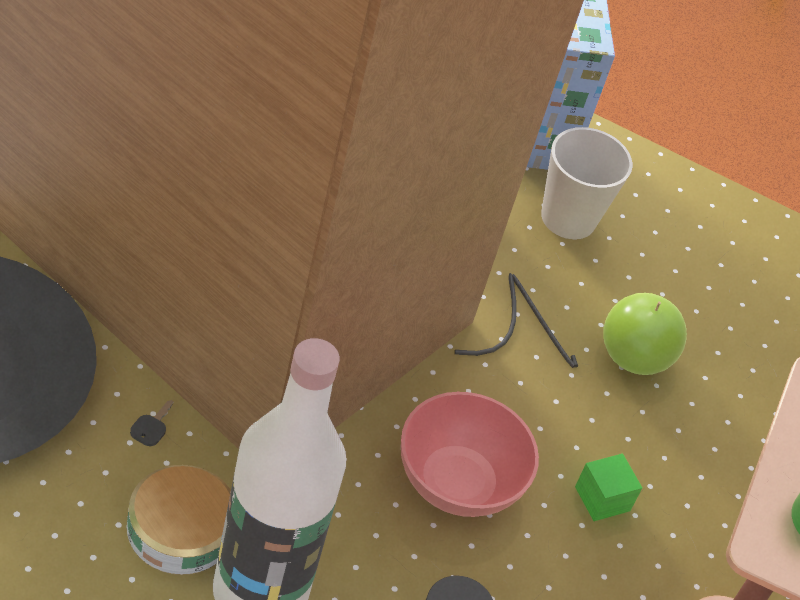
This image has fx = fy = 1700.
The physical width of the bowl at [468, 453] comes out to 0.1 m.
